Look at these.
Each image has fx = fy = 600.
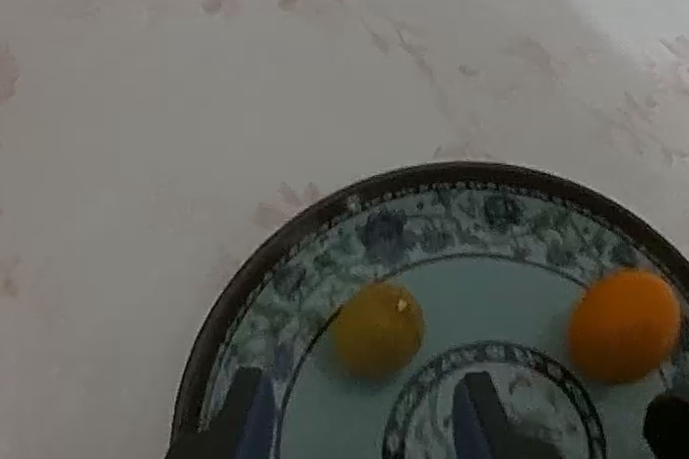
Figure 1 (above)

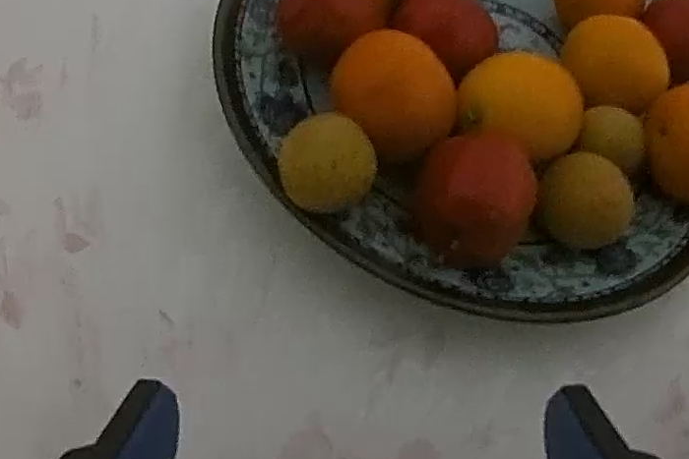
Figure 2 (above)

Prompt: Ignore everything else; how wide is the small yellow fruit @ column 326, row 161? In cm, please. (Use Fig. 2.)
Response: I'd put it at 2.3 cm.

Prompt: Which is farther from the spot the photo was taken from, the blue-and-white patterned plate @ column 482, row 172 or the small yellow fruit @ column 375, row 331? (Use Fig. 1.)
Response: The blue-and-white patterned plate is the more distant one.

